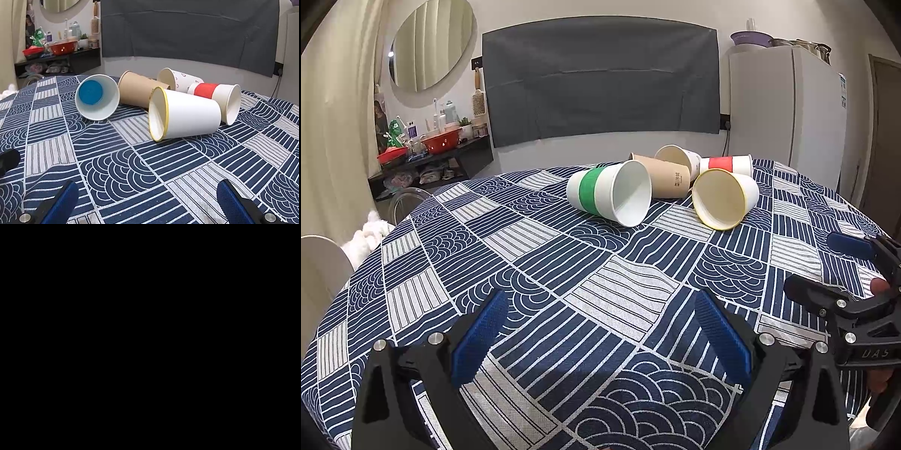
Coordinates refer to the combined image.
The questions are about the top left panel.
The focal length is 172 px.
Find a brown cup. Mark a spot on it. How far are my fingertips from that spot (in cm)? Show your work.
Where the fingertips would meet: pixel (146, 181), depth ≈ 12.9 cm
Brown cup: pixel (137, 89), depth ≈ 29.8 cm
Ahead = object depth - fingertip depth = 29.8 - 12.9 = 16.9 cm
Right of the fingertips ≈ -1.4 cm
Down from the fingertips ≈ -11.5 cm
Straight-line distance = √(ahead² + right² + down²) = √(16.9² + (-1.4)² + (-11.5)²) = 20.5 cm
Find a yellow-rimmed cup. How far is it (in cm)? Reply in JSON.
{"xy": [185, 115], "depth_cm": 20.7}
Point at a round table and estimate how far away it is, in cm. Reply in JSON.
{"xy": [285, 171], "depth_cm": 17.9}
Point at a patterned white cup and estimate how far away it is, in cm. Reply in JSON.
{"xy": [178, 78], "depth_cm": 31.0}
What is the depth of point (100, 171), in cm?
18.7
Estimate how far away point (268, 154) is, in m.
0.214
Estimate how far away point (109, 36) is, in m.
1.009
